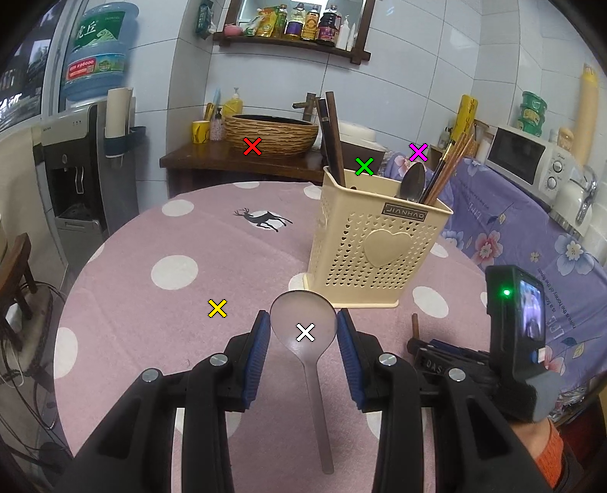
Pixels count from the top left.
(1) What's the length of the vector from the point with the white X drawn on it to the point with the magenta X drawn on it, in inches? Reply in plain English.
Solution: The distance is about 55.5 inches.
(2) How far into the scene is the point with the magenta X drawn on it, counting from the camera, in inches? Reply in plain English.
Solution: Maybe 46.9 inches.
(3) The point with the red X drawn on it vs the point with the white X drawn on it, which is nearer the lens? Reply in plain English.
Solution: It's the point with the white X drawn on it.
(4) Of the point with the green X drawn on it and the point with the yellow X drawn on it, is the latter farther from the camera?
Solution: No.
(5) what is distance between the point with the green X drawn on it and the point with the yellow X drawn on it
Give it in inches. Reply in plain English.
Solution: My estimate is 27.4 inches.
